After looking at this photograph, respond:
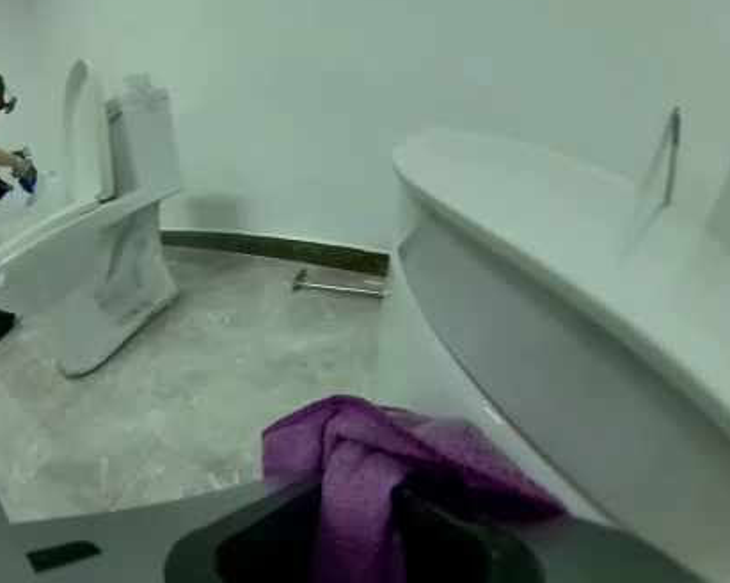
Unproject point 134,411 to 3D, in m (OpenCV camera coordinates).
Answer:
(-0.587, 0.281, 0.499)

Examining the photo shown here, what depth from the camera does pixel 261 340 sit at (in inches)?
28.96

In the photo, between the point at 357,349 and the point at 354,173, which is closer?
the point at 357,349

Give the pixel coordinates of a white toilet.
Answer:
(617, 351)

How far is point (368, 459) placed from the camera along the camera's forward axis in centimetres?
8.9

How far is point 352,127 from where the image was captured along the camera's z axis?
2.735 feet

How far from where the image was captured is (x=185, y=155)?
3.420 feet

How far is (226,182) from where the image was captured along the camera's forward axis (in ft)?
3.47

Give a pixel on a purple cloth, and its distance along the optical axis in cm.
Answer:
(377, 484), 8.3 cm

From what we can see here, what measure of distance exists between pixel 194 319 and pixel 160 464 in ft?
1.67

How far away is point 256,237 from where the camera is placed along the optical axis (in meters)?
1.16

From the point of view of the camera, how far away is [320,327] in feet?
2.60

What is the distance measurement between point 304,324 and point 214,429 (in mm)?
399

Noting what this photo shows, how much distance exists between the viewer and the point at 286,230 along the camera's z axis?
3.608 feet

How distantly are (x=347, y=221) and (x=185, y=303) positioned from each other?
67.8cm

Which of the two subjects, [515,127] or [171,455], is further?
[515,127]

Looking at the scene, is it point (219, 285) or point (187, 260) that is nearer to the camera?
point (219, 285)

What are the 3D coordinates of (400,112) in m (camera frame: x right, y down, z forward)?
(0.110, -0.554, 0.773)

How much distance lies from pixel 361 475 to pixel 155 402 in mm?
721
